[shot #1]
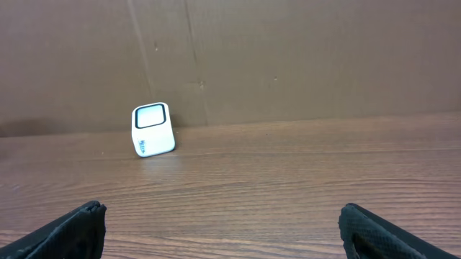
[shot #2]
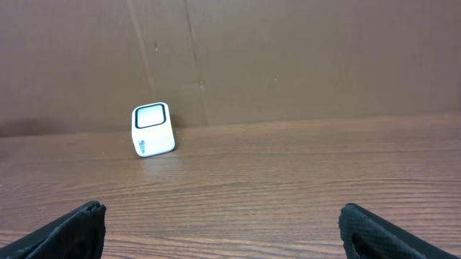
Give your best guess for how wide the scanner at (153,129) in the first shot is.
9.2 cm
